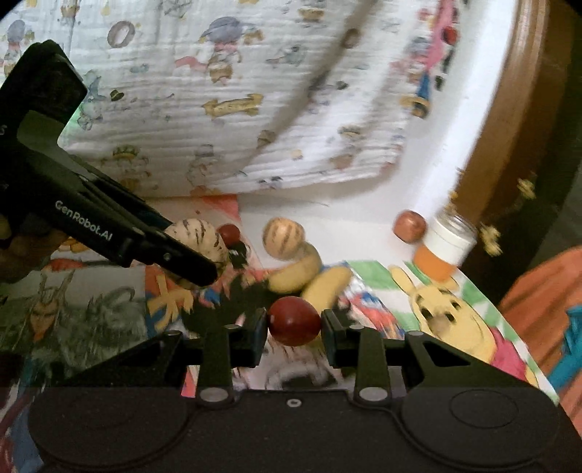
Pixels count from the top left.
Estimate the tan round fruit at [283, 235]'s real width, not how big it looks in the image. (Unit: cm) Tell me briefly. Best guess: 4.9 centimeters.
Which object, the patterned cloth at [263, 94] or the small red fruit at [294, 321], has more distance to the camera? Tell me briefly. I think the patterned cloth.
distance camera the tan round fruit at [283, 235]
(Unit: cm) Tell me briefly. Around 32.0 centimeters.
